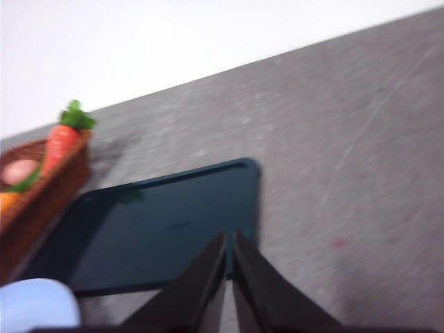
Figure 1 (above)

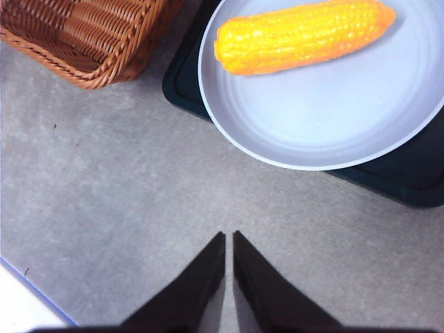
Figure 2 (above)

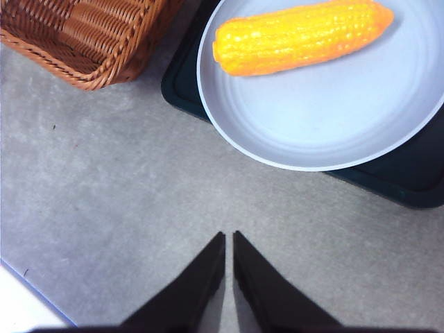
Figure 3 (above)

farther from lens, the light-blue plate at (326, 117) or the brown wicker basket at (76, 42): brown wicker basket
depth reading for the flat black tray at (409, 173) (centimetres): 23
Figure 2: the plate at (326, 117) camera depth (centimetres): 25
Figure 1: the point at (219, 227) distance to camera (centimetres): 30
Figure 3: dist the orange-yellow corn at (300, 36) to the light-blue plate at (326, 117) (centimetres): 7
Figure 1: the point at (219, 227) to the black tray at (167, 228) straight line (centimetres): 6
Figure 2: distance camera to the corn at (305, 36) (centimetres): 24
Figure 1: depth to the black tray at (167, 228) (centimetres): 33
